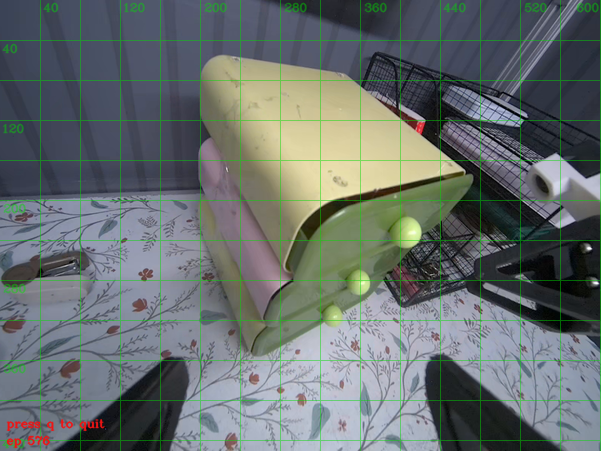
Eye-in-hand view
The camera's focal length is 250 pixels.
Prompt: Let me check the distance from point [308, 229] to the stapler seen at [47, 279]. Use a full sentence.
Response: Taking depth into account, point [308, 229] and the stapler seen at [47, 279] are 29.4 centimetres apart.

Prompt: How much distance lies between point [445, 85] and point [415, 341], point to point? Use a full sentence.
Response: The estimated distance from point [415, 341] to point [445, 85] is 46.6 centimetres.

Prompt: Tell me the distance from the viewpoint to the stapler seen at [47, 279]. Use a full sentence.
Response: The camera sees the stapler seen at [47, 279] at a depth of 26.3 centimetres.

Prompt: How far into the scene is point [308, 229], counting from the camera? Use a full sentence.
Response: Point [308, 229] is at a depth of 15.0 centimetres.

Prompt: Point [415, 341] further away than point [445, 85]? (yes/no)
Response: No

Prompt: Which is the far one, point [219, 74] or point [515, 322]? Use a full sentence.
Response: Ranking point [219, 74] and point [515, 322] by depth, the farther comes out as point [515, 322].

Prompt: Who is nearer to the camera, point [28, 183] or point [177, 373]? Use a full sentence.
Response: Between point [28, 183] and point [177, 373], the one that comes first in depth is point [177, 373].

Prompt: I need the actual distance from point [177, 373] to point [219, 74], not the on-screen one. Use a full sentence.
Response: Going straight from point [177, 373] to point [219, 74] covers 21.5 centimetres.

